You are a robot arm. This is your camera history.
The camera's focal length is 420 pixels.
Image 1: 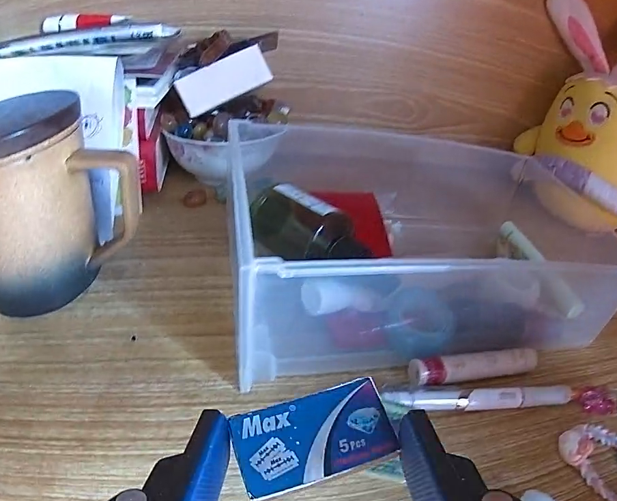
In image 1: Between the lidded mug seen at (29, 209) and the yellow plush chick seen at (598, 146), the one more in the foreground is the lidded mug.
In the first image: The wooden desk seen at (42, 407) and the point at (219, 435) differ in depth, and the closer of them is the point at (219, 435).
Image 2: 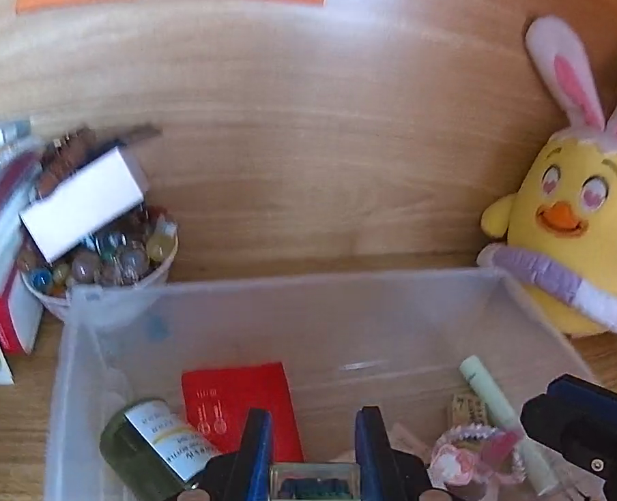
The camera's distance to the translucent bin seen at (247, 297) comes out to 20.7 cm.
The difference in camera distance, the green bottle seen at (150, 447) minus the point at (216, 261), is -20.1 cm.
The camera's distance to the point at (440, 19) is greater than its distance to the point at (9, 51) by 6.9 cm.
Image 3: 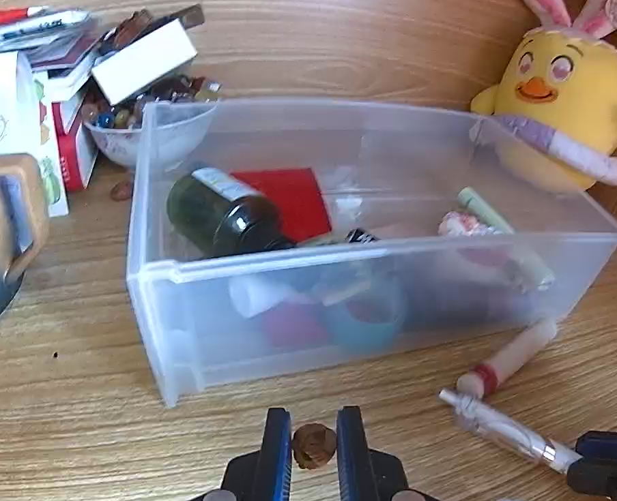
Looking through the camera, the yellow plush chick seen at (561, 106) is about 31.5 cm away.
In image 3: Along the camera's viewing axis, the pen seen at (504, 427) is 16.3 cm out.
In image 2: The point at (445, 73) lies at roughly 30.6 cm from the camera.
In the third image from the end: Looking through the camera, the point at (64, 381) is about 18.3 cm away.
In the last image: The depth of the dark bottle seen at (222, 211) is 19.2 cm.
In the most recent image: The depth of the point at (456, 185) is 34.3 cm.
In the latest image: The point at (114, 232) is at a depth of 26.0 cm.
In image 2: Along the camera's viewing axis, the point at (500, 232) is 37.1 cm out.
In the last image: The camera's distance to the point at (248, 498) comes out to 7.6 cm.
